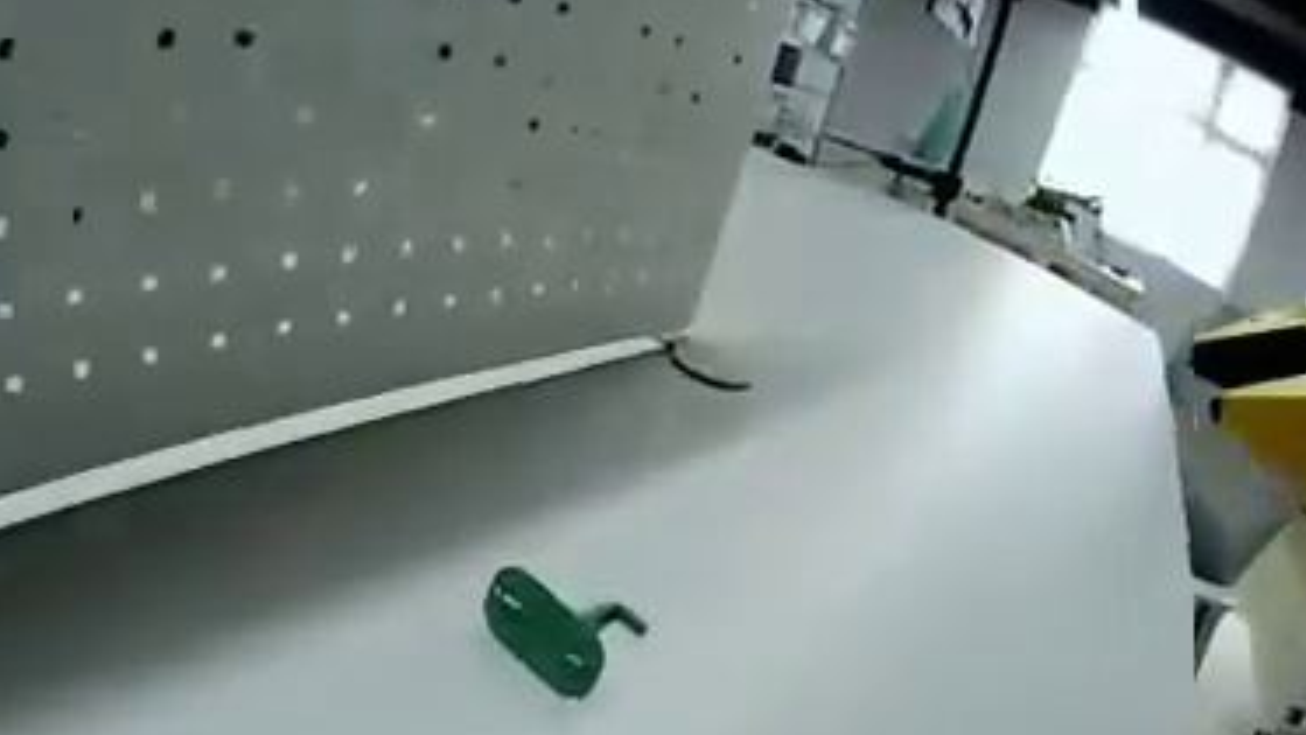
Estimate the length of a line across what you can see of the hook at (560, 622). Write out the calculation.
Actual size ≈ 4.1 cm
Endpoints: (502, 568), (604, 663)
Size in pixels = √((604 - 502)² + (663 - 568)²) = 139 px
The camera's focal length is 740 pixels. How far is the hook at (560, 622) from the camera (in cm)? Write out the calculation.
Depth = focal length · actual size / size in pixels = 740 · 4.1 / 139 = 21.8 cm
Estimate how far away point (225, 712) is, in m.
0.17
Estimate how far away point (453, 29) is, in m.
0.23
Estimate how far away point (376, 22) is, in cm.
20.5
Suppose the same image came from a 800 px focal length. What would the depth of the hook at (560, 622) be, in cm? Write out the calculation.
Depth = focal length · actual size / size in pixels = 800 · 4.1 / 139 = 23.6 cm
